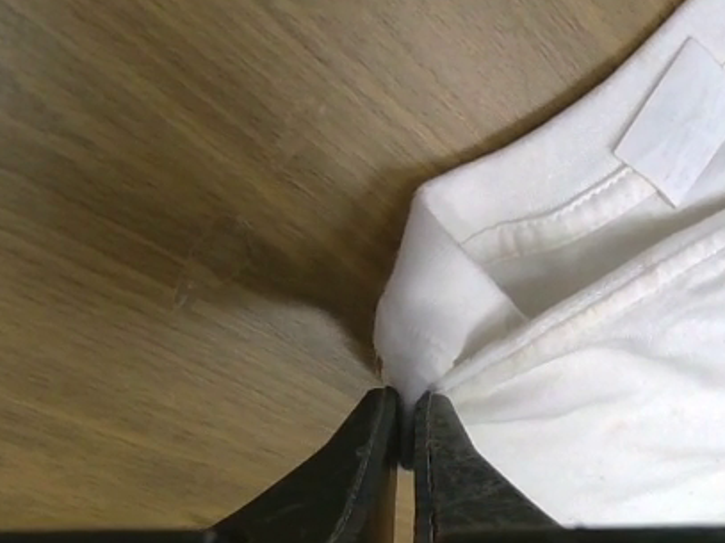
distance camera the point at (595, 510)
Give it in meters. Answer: Roughly 0.214 m from the viewpoint.
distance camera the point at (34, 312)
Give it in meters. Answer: Roughly 0.146 m from the viewpoint.
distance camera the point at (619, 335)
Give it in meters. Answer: Roughly 0.176 m from the viewpoint.
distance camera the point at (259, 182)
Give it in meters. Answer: Roughly 0.145 m from the viewpoint.
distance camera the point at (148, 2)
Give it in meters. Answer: Roughly 0.125 m from the viewpoint.
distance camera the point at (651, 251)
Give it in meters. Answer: Roughly 0.170 m from the viewpoint.
